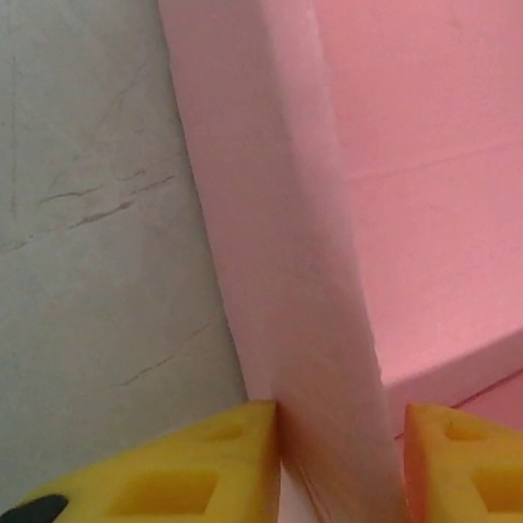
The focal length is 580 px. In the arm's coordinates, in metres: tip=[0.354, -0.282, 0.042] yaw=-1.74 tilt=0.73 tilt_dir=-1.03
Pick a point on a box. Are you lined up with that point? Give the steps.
Box: pixel (494, 156)
Spot straight below the gripper: (280, 400)
Offset right in the image ~ 0.055 m
Offset up in the image ~ 0.049 m
Image right, in the arm's axes = (cos(yaw), sin(yaw)) = (cos(-1.74), sin(-1.74)) = (-0.168, -0.986)
Image up, in the arm's axes = (-sin(yaw), cos(yaw)) = (0.986, -0.168)
Move = offset right * image right + offset up * image up = 0.055 * (-0.168, -0.986) + 0.049 * (0.986, -0.168) = (0.039, -0.062) m
New position = tip + move = (0.354, -0.282) + (0.039, -0.062) = (0.393, -0.344) m
Length of the move = sqrt(0.039**2 + (-0.062)**2) = 0.073 m
Lined up (within 0.02 m)? 0.073 >= 0.02, so no
